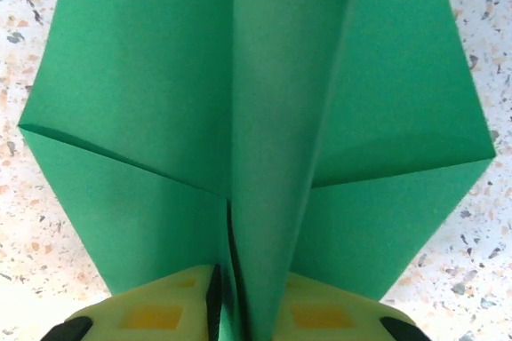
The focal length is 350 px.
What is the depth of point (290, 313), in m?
0.07
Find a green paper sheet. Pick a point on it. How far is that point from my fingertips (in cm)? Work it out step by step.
Where the fingertips would meet: at (234, 281), depth ~ 9.3 cm
Green paper sheet: at (195, 98), depth ~ 8.4 cm
Forward = object depth - fingertip depth = 8.4 - 9.3 = -0.9 cm
Right of the fingertips ~ -0.9 cm
Down from the fingertips ~ -4.8 cm
Straight-line distance = sqrt(forward**2 + right**2 + down**2) = sqrt((-0.9)**2 + (-0.9)**2 + (-4.8)**2) = 5.0 cm
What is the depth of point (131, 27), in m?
0.08
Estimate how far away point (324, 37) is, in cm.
7.4
